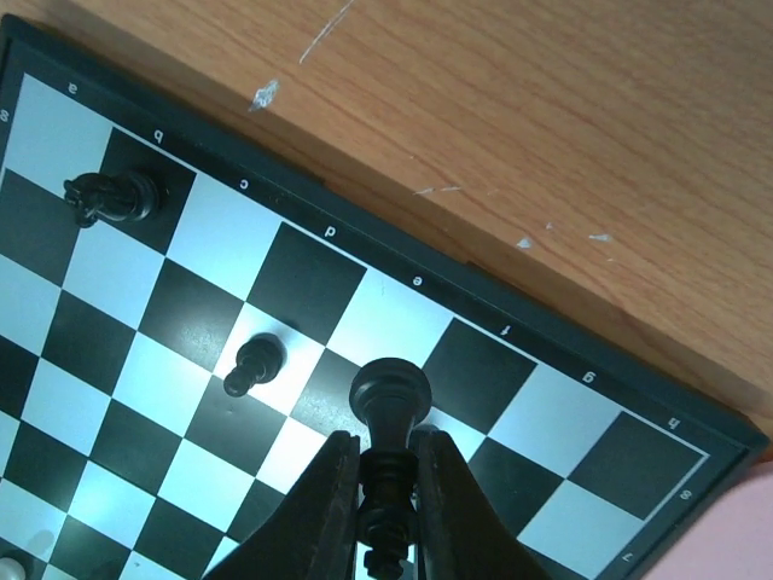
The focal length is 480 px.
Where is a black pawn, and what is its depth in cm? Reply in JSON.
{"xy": [261, 355], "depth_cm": 15.9}
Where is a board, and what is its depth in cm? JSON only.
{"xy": [138, 471], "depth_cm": 18.7}
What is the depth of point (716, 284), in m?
0.155
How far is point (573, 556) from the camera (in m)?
0.171
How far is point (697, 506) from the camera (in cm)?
15.8
